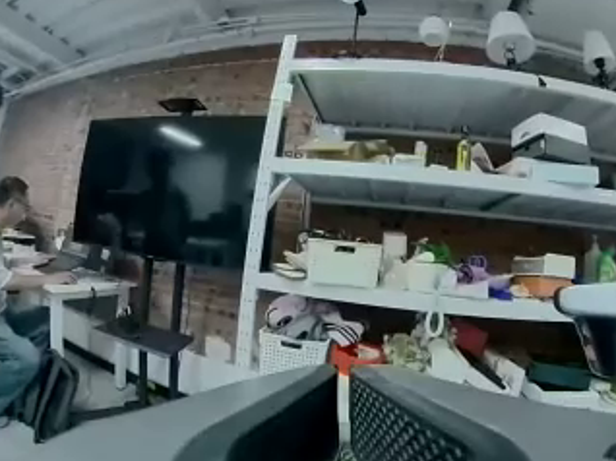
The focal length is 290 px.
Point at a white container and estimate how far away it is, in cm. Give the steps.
Location: (336, 264)
Opposite edges: (309, 260), (378, 266)
Apparent span = √((378 − 309)² + (266 − 260)²) = 69 px
Real span ≈ 22.5 cm
Distance from the camera = focal length × real span ÷ apparent span = 290 × 22.5 ÷ 69 = 94.6 cm
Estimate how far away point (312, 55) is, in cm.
179.9
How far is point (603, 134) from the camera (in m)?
1.17
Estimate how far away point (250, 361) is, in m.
0.98
